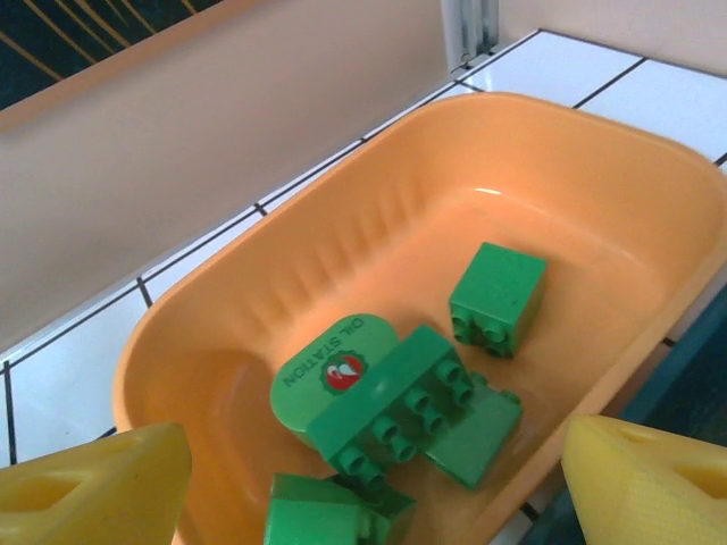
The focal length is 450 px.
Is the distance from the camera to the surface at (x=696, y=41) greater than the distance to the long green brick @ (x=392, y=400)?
yes
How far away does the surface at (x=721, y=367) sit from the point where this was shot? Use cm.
16.9 cm
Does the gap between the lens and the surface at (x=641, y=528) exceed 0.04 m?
yes
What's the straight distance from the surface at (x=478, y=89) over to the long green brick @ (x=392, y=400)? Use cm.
29.0 cm
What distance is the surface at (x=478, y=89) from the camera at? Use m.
0.364 m
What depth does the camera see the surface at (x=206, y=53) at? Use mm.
334 mm
